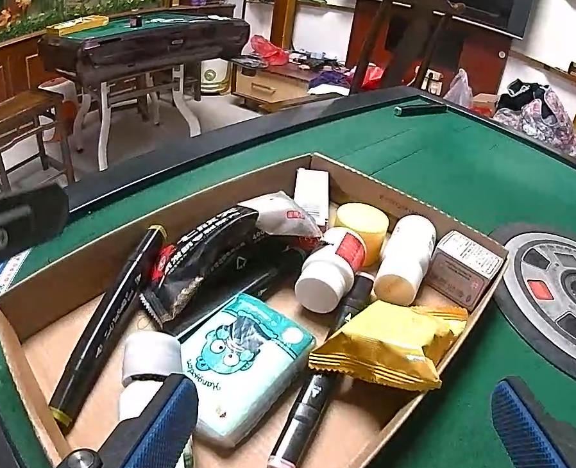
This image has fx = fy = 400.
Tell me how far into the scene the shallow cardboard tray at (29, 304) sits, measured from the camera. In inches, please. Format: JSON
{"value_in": 8.7}
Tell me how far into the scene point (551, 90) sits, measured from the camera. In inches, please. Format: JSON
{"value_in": 57.3}
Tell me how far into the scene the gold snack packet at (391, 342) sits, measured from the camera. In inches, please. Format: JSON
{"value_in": 6.8}
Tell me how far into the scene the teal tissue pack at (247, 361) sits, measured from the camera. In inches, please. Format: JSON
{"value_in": 7.4}
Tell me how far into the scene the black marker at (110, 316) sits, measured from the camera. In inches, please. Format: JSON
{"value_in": 8.7}
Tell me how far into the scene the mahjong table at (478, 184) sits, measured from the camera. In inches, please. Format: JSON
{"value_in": 17.1}
